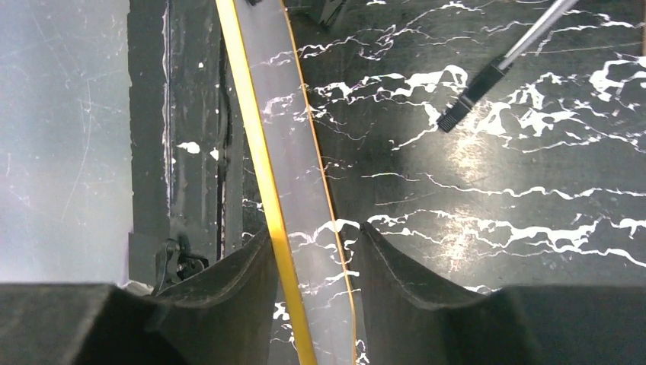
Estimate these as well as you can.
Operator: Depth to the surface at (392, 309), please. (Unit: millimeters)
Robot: Approx. 72 millimeters
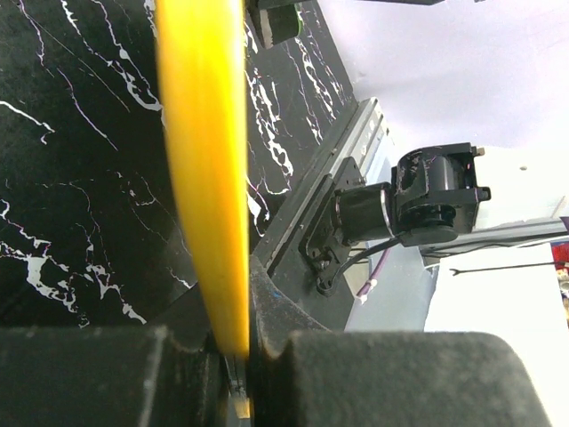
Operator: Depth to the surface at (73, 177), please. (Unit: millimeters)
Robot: Approx. 198 millimeters
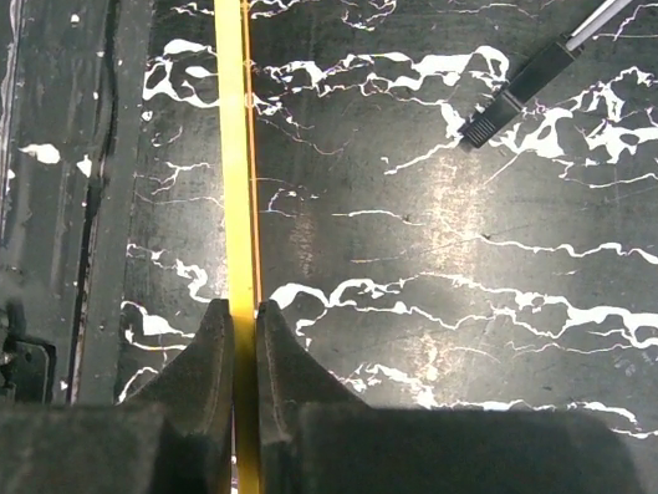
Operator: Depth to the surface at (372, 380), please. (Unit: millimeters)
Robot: Approx. 334 millimeters
